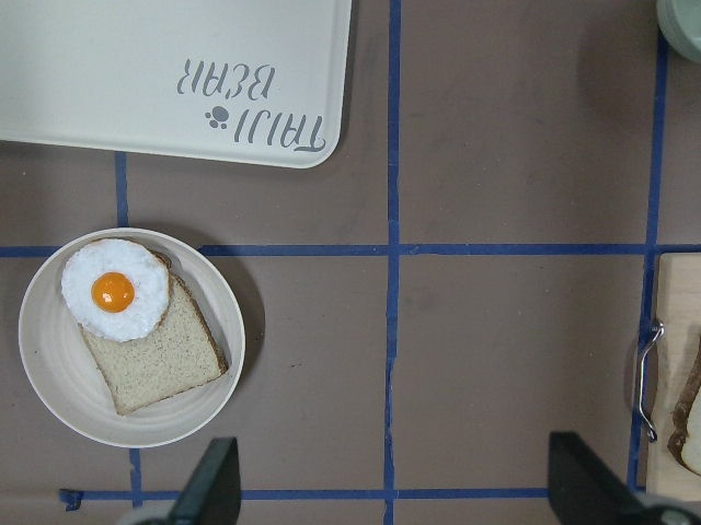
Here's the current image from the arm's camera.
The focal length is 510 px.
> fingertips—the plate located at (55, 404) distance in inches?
roughly 16.1 inches
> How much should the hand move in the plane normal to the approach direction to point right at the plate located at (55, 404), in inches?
left 11.0 inches and down 4.0 inches
